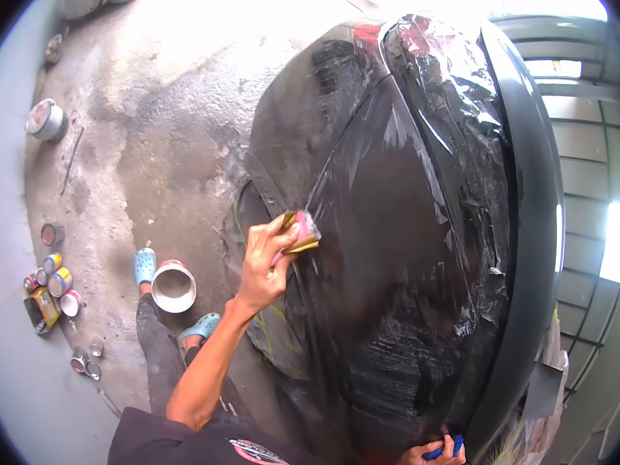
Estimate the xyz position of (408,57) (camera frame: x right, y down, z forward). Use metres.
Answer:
(0.127, -0.229, 0.229)

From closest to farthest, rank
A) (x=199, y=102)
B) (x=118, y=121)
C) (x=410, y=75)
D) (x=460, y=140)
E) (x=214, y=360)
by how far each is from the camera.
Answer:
(x=460, y=140)
(x=410, y=75)
(x=214, y=360)
(x=118, y=121)
(x=199, y=102)

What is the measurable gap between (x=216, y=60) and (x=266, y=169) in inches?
36.50

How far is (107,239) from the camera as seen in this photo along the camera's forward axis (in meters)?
0.78

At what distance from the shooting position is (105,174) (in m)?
0.73

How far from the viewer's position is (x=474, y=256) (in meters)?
0.22

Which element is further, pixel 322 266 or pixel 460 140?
pixel 322 266

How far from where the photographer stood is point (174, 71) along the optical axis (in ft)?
2.63

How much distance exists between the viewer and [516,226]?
0.651ft

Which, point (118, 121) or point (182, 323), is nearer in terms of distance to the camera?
point (118, 121)

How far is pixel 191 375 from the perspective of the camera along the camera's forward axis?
11.61 inches

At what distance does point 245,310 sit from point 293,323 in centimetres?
22.9

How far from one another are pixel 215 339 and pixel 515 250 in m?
0.43

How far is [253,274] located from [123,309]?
1.00m

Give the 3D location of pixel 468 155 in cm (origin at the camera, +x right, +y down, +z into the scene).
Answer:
(17.1, -8.4, 20.7)

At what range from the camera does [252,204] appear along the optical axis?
2.196 ft

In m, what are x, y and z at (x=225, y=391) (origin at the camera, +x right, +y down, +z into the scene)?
(-0.298, 0.551, 0.657)

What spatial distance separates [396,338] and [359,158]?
0.24m

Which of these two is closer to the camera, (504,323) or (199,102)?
(504,323)

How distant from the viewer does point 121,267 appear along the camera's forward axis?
837 mm

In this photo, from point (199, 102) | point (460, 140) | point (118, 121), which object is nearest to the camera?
point (460, 140)

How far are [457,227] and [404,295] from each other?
10.4cm

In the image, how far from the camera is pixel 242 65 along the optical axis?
3.237ft
